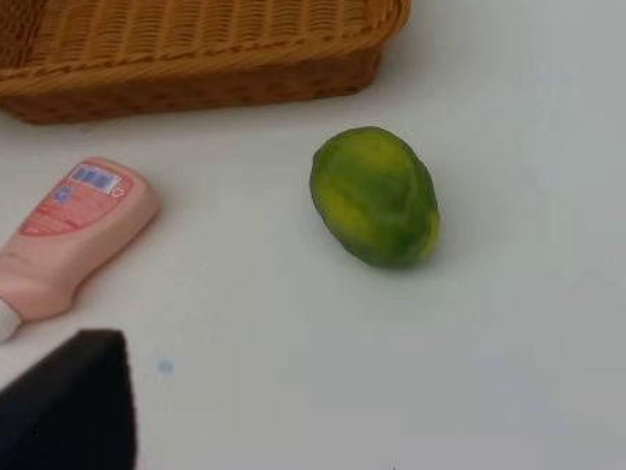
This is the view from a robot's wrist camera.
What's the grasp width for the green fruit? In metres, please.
0.081
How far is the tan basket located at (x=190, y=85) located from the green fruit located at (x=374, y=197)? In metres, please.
0.163
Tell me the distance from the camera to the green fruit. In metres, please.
0.423
